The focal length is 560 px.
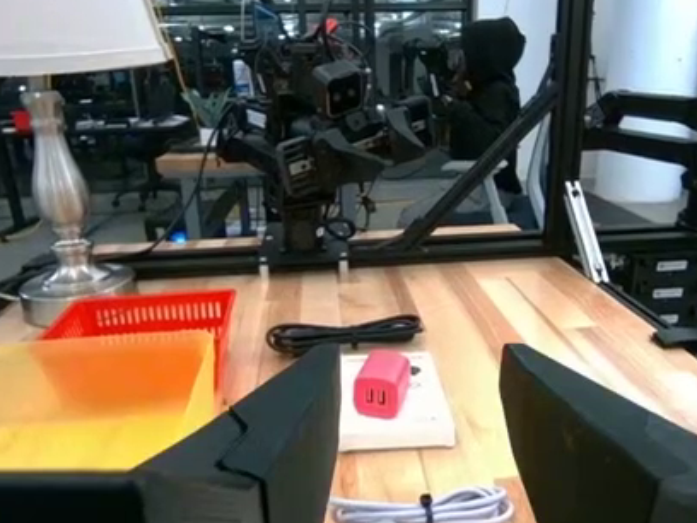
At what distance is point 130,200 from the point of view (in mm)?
3928

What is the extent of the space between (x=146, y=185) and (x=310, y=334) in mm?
3287

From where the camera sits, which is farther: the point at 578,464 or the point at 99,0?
the point at 99,0

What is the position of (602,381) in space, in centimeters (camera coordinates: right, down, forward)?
(21.6, 10.3, 45.8)

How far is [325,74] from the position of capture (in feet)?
1.92

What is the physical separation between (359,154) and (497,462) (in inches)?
12.38

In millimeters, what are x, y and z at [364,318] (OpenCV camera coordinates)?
(19, 63, 605)

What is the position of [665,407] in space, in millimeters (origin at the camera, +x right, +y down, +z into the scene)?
(249, 115, 418)

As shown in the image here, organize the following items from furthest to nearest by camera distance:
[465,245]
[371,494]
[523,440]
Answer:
[465,245] > [371,494] > [523,440]

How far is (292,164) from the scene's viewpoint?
572mm

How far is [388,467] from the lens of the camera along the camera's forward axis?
0.37 metres

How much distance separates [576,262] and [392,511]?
54.1 cm

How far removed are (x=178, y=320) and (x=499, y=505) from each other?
0.35 meters

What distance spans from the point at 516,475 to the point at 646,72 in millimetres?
3808

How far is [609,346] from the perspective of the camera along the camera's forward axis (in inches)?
20.35

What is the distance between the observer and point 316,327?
21.36 inches

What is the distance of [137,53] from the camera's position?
555 millimetres

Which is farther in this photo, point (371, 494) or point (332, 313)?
point (332, 313)

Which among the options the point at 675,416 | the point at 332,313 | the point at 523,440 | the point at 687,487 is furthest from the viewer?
the point at 332,313

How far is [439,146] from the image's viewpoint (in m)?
0.65

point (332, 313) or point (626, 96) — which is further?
point (626, 96)

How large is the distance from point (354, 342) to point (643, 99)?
59.4cm

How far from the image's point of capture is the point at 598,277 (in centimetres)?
67.5
